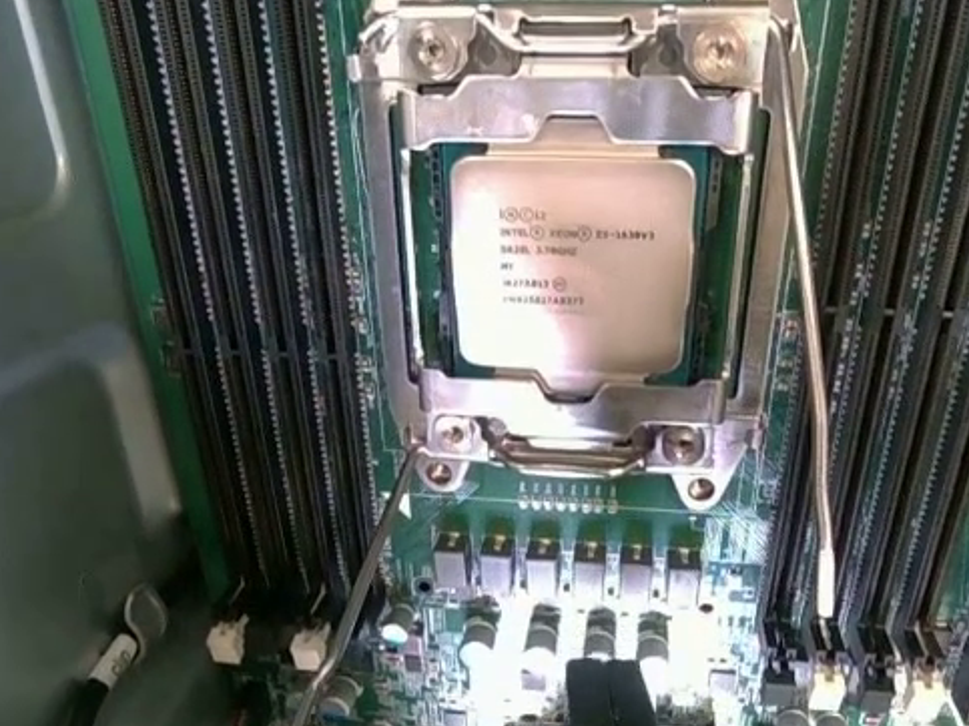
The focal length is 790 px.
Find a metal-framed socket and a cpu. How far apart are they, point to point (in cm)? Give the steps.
Metal-framed socket: at (572, 75), depth ≈ 12.9 cm
Cpu: at (568, 257), depth ≈ 14.1 cm
Difference across the image ≈ 2.7 cm
Depth difference = 14.1 - 12.9 = 1.2 cm
Straight-line distance = √(difference across the image² + depth difference²) = √(2.7² + 1.2²) = 3.0 cm
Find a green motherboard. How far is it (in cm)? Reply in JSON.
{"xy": [586, 596], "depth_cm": 17.7}
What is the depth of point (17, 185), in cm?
13.5
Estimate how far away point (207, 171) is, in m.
0.146
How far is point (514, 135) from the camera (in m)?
0.133
